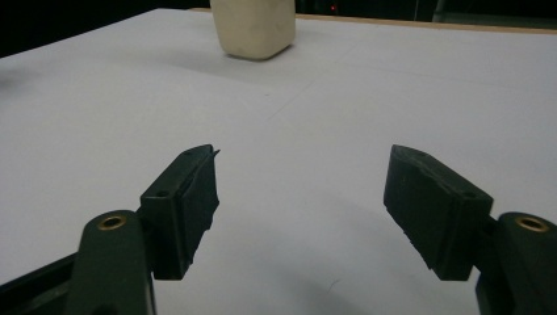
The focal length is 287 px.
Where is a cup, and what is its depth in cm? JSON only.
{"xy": [255, 25], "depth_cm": 31.1}
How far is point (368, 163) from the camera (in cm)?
18.8
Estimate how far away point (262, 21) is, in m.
0.311
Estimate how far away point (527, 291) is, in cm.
5.1
